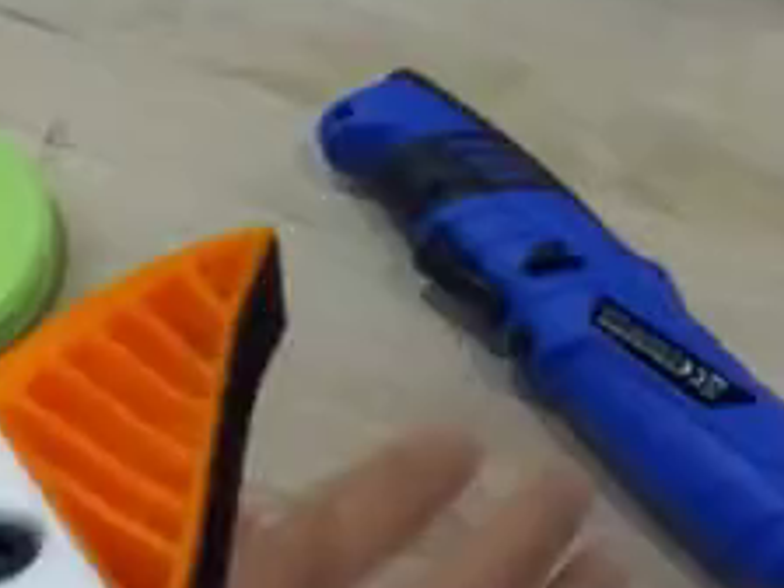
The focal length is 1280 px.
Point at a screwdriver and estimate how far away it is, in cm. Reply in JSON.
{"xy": [715, 456], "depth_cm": 36.9}
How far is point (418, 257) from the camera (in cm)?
42.1
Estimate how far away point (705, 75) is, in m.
0.46
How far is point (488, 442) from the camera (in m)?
0.46
